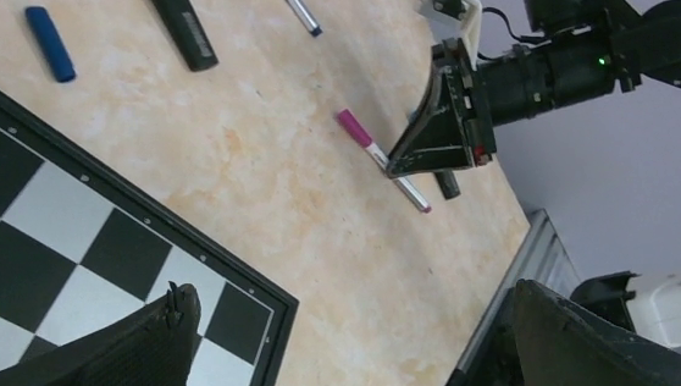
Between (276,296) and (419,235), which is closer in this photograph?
(276,296)

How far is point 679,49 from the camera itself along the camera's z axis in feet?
1.23

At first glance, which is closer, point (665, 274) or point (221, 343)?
point (221, 343)

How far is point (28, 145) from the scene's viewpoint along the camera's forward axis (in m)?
0.24

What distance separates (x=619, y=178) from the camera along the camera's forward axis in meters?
0.73

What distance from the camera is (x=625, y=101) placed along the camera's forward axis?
69.5 centimetres

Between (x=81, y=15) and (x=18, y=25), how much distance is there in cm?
4.0

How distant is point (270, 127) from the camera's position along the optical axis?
1.384 ft

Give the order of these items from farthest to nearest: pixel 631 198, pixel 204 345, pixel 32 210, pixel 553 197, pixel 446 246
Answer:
pixel 553 197, pixel 631 198, pixel 446 246, pixel 204 345, pixel 32 210

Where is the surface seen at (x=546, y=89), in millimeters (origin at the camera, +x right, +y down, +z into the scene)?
(170, -85, 433)

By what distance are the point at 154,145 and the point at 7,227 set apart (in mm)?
123

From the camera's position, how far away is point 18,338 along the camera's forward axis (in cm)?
21.2

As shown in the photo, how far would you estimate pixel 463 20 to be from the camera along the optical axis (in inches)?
16.40

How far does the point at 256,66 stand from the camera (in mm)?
436

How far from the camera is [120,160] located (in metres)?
0.32

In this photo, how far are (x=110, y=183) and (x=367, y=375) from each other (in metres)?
0.24

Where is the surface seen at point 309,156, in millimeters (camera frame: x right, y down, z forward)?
(-25, -29, 443)

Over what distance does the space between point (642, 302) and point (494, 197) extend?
27.3cm

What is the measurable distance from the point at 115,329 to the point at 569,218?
789 millimetres

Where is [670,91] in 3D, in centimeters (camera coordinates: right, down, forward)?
(42.4, -13.1, 66.5)

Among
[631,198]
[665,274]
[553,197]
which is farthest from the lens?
[553,197]

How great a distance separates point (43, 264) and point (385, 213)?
12.46 inches
